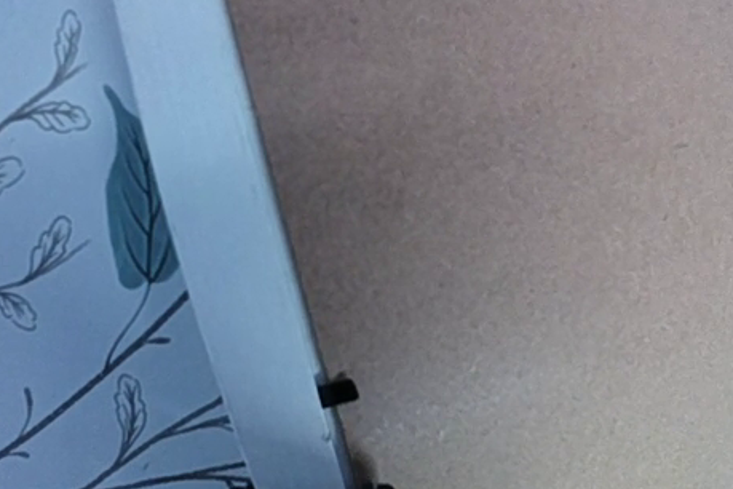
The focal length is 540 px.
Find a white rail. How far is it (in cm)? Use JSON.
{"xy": [205, 210], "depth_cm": 8.6}
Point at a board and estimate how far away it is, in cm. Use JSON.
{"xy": [554, 176], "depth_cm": 9.8}
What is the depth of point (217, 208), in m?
0.09
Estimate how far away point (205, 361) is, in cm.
9.6
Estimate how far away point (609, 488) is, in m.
0.11
